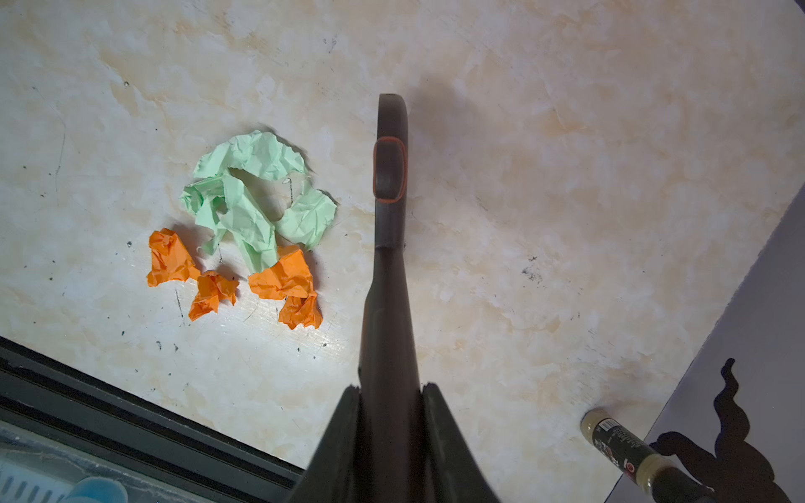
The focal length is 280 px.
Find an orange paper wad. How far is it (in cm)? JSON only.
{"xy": [286, 280], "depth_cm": 26.2}
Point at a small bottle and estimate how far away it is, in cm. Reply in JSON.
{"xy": [650, 468], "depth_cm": 27.1}
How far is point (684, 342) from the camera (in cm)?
35.2
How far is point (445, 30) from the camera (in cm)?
26.5
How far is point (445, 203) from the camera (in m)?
0.285
